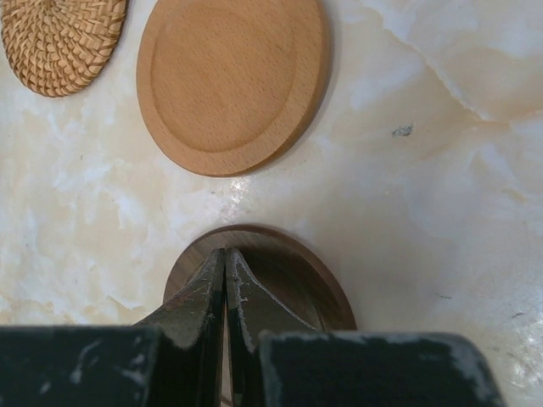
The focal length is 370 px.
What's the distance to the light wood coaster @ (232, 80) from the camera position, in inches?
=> approx. 5.8 in
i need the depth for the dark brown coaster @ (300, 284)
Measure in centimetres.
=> approx. 14.0 cm
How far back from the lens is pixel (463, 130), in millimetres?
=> approx. 121 mm
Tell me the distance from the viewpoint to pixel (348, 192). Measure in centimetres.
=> approx. 13.7 cm
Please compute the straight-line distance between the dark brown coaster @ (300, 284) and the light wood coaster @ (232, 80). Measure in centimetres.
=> approx. 8.4 cm
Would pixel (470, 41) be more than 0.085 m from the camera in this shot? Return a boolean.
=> true
